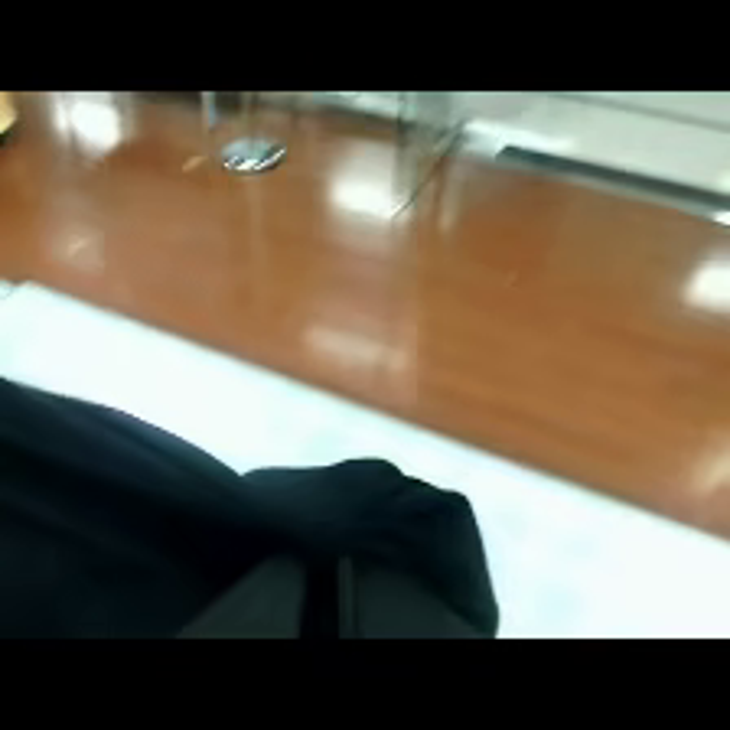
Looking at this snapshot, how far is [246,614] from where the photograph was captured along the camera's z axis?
5.47 inches

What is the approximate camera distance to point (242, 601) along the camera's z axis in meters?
0.15
